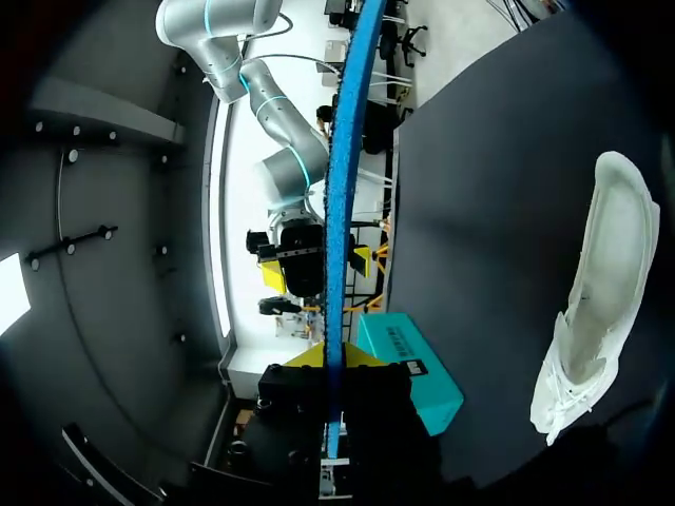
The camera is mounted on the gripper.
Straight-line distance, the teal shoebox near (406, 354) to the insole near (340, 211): 522 mm.
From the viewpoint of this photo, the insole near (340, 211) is 66 mm away.
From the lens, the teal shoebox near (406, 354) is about 490 mm away.
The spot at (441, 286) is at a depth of 497 mm.
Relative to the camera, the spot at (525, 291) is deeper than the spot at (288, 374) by 158 mm.
